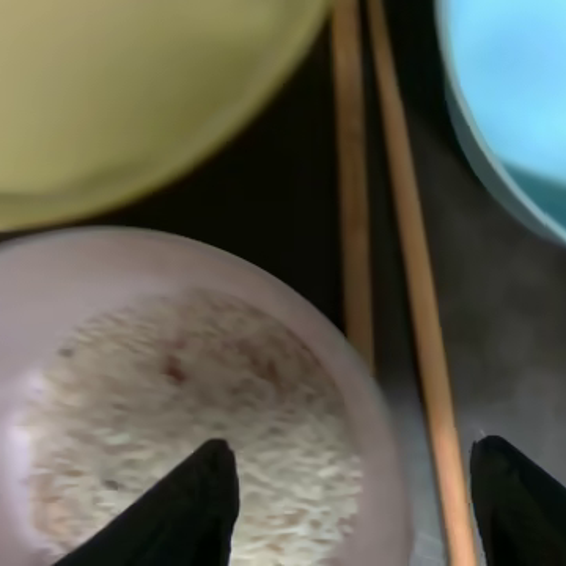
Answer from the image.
Q: If a vertical crop line were drawn between the chopsticks at column 412, row 241 and the rice at column 187, row 392, which side, right or left, should you keep to retain the rice at column 187, row 392?
A. left
B. right
A: A. left
Q: Which side of the rice at column 187, row 392, right or left from the camera's view, can a gripper come in from sideways with no risk of bumping the chopsticks at column 412, row 241?
A. left
B. right
A: A. left
